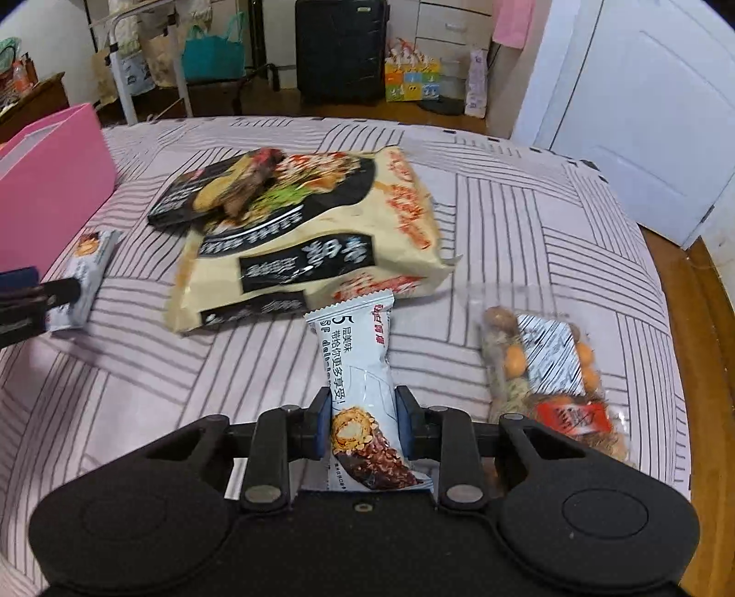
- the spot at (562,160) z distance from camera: 0.352 meters
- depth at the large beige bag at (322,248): 0.181 meters
